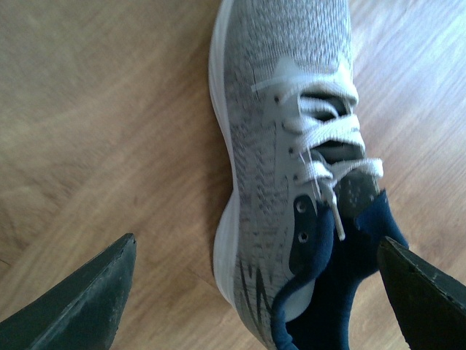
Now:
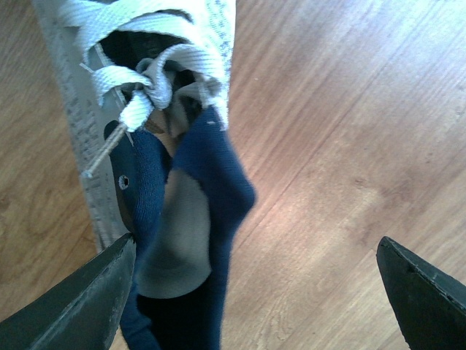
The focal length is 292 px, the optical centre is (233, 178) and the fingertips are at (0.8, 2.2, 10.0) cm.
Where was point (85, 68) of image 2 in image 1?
[301, 158]
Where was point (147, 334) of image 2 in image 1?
[293, 346]
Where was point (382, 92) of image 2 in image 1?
[426, 170]
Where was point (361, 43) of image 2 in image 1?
[415, 134]
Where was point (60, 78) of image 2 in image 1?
[259, 155]
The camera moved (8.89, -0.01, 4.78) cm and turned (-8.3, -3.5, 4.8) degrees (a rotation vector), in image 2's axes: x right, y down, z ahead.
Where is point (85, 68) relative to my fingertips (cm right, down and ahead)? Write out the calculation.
Same point in image 1: (301, 158)
Lens distortion: small
Without the rotation = (301, 158) rotated by (8.3, 3.5, -4.8) degrees = (318, 107)
Shift in x = 318 − 85 = 233 px
Pixels from centre = 318 − 233 = 85 px
Depth = (focal length × move right − pixels from centre × move ahead) ÷ shift = (292 × 8.89 − 85 × 4.78) ÷ 233 = (2595.88 − 406.3) ÷ 233 = 2189.58 ÷ 233 = 9.4 cm
Right of the camera = (x − centre x) × depth ÷ focal length = (85 − 233) × 9.4 ÷ 292 = -4.8 cm
Down from the camera = (y − centre y) × depth ÷ focal length = (68 − 178) × 9.4 ÷ 292 = -3.5 cm
Offset = (right, down, depth) − fingertips = (-4.8, -3.5, 9.4) − (0.8, 2.2, 10.0) = (-5.6, -5.7, -0.6) cm
Between the fingers? no
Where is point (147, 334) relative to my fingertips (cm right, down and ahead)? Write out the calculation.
Same point in image 1: (293, 346)
Lens distortion: small
Without the rotation = (293, 346) rotated by (8.3, 3.5, -4.8) degrees = (319, 290)
Shift in x = 319 − 147 = 172 px
Pixels from centre = 319 − 233 = 86 px
Depth = (focal length × move right − pixels from centre × move ahead) ÷ shift = (292 × 8.89 − 86 × 4.78) ÷ 172 = (2595.88 − 411.08) ÷ 172 = 2184.8 ÷ 172 = 12.7 cm
Right of the camera = (x − centre x) × depth ÷ focal length = (147 − 233) × 12.7 ÷ 292 = -3.7 cm
Down from the camera = (y − centre y) × depth ÷ focal length = (334 − 178) × 12.7 ÷ 292 = 6.8 cm
Offset = (right, down, depth) − fingertips = (-3.7, 6.8, 12.7) − (0.8, 2.2, 10.0) = (-4.5, 4.6, 2.7) cm
Between the fingers? no
